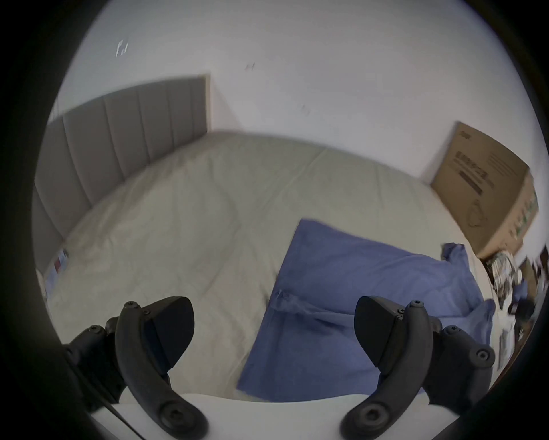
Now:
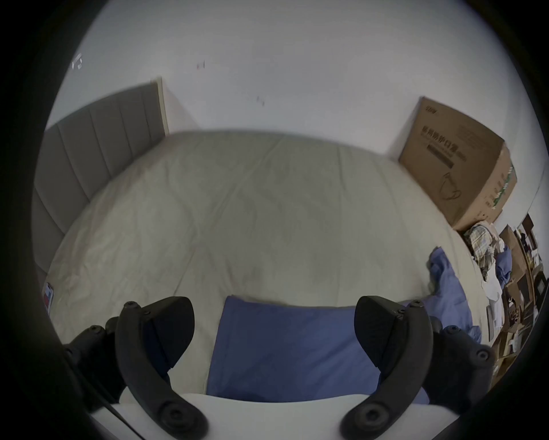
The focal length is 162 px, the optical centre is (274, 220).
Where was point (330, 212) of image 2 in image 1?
[369, 226]
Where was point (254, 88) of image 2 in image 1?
[300, 97]
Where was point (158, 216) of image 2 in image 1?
[200, 205]
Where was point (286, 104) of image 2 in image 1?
[330, 117]
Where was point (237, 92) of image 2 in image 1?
[283, 99]
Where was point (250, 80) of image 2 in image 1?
[297, 89]
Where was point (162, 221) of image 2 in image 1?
[204, 210]
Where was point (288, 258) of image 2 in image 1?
[330, 263]
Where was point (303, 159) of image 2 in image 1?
[344, 172]
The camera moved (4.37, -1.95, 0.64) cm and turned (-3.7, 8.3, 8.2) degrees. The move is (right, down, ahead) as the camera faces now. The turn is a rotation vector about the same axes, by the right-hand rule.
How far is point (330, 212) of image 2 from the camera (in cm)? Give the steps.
Same point in image 1: (369, 226)
Lens distortion: too large to triangulate
Depth by eye ≈ 37.9 cm
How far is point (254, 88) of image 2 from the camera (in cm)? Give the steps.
Same point in image 1: (300, 97)
Lens distortion: too large to triangulate
Depth by eye ≈ 63.8 cm
